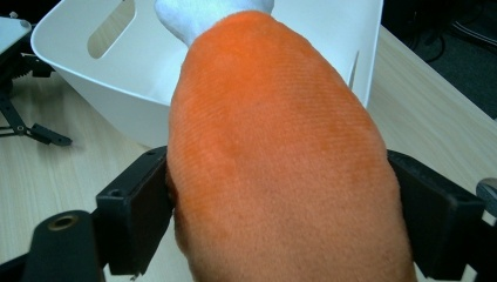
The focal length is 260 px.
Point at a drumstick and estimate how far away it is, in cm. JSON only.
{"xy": [276, 153], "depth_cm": 6.3}
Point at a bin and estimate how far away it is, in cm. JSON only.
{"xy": [75, 53], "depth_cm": 23.2}
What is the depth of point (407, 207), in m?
0.075
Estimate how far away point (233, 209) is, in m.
0.062
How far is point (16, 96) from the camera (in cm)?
34.9
